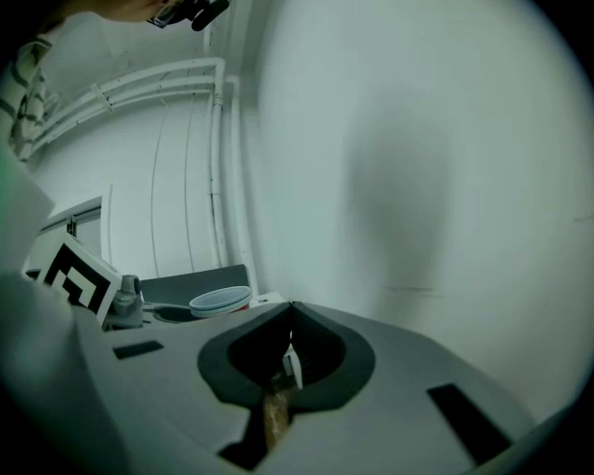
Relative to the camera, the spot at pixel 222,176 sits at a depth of 1060 millimetres.
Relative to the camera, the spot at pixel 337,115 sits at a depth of 341 millimetres.
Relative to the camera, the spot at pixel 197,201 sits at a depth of 978 millimetres.
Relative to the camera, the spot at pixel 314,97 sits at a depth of 408 millimetres.
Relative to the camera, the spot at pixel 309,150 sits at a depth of 525 millimetres.
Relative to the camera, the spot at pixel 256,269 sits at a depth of 1130 millimetres.
